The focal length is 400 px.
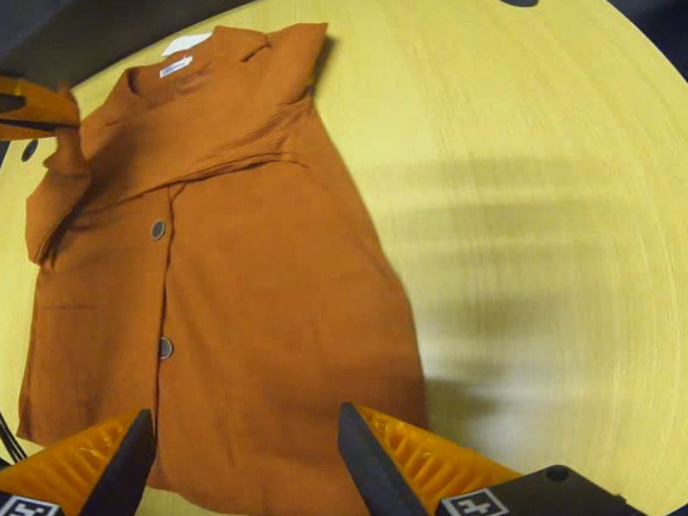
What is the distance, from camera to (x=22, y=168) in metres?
0.532

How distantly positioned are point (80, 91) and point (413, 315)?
725mm

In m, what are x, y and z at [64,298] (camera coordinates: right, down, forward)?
(-0.334, 0.059, 0.381)

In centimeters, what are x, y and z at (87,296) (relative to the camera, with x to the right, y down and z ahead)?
(-28.6, 5.2, 36.9)

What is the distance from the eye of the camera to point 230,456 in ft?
0.881

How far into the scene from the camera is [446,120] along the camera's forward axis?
1.035ft

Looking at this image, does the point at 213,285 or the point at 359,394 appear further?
the point at 213,285

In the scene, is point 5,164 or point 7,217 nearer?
point 7,217

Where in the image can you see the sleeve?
[56,194]

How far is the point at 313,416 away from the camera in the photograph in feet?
0.875

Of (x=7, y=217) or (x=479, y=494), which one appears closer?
(x=479, y=494)

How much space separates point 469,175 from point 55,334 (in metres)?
0.488

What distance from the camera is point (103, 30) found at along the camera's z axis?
43.5 cm

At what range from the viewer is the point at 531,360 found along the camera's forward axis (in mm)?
242

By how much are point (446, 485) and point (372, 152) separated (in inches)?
11.60

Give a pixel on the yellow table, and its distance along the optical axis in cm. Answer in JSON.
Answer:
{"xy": [559, 207], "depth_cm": 26.6}

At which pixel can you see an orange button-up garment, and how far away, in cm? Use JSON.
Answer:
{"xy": [218, 292], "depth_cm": 32.4}

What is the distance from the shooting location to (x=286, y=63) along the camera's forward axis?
0.351 m

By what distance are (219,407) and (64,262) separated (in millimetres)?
312

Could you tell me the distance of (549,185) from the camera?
273 mm
